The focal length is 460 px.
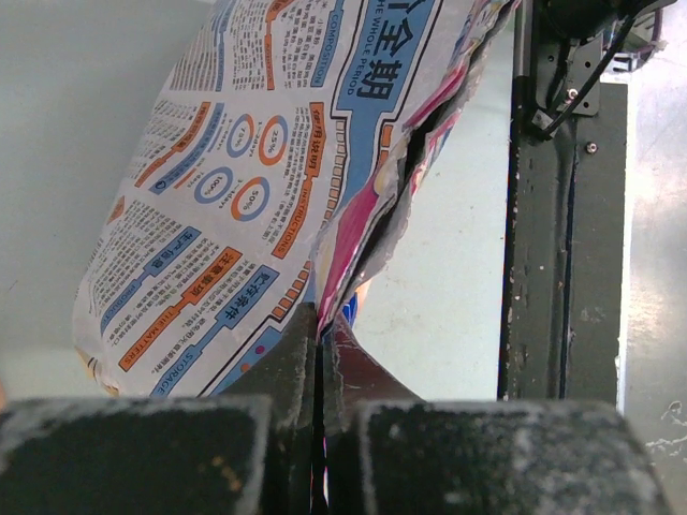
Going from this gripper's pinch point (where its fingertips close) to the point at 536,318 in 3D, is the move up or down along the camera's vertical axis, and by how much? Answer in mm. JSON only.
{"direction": "down", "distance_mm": 40}

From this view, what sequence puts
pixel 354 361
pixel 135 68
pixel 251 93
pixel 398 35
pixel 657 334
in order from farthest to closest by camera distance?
pixel 657 334 → pixel 135 68 → pixel 251 93 → pixel 398 35 → pixel 354 361

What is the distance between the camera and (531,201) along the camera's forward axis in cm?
44.8

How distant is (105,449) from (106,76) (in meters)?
0.422

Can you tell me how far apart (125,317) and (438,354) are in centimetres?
29.2

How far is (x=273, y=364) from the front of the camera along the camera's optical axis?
0.094 meters

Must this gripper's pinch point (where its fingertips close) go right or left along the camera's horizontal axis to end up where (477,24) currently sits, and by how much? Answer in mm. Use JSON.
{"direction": "right", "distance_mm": 48}

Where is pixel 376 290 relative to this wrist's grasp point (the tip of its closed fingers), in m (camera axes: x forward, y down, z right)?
(0.268, 0.011, 0.037)

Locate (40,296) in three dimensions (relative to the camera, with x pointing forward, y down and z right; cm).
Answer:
(36.2, 3.2, -24.5)

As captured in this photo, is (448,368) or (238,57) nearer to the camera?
(238,57)

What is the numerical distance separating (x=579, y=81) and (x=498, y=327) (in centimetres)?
25.2

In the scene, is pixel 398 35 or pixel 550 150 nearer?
pixel 398 35

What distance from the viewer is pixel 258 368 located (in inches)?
3.63

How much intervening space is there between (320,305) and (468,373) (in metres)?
0.346

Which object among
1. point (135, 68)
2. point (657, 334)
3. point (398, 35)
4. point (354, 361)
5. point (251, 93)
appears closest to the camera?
point (354, 361)

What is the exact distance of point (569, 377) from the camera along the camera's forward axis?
448 millimetres

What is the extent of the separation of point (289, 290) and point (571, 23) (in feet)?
1.356

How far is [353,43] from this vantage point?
0.181 metres

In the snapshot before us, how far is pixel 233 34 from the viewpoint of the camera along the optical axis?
25.4 centimetres

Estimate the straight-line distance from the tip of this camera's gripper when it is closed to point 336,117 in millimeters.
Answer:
79

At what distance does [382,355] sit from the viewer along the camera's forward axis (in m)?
0.417

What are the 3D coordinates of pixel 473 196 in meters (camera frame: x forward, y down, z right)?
(0.439, -0.057, 0.123)

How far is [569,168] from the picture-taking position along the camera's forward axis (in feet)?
1.496

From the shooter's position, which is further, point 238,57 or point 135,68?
point 135,68

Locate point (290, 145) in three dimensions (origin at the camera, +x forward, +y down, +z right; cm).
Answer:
(20.1, -4.9, -2.3)

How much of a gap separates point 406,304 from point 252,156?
0.801 feet

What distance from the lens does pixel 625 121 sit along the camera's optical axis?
46.9cm
